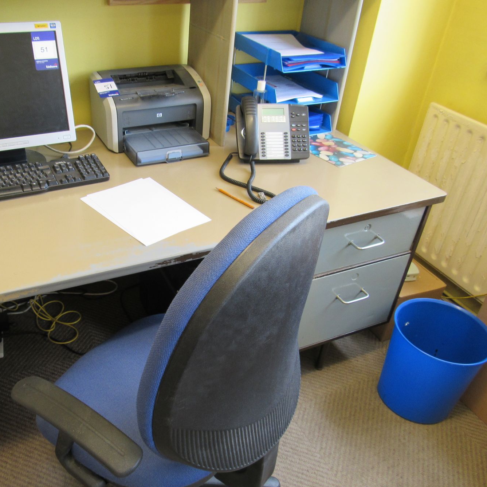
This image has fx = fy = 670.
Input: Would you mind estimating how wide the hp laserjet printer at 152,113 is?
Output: 0.35 m.
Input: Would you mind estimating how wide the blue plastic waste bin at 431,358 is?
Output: 0.27 m.
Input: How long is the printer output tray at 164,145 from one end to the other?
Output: 0.24 m.
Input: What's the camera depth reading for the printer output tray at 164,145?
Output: 1.89 m.
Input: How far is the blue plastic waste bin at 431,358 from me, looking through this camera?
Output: 1.82 m.
